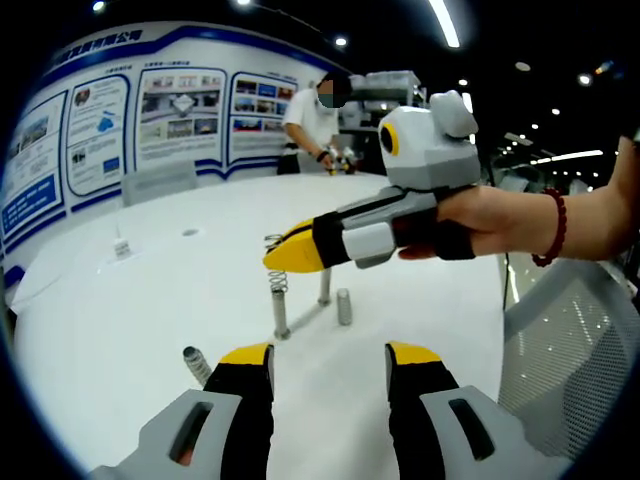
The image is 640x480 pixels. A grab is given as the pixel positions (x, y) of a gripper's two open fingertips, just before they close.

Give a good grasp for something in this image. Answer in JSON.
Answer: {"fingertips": [[265, 328], [292, 304]]}

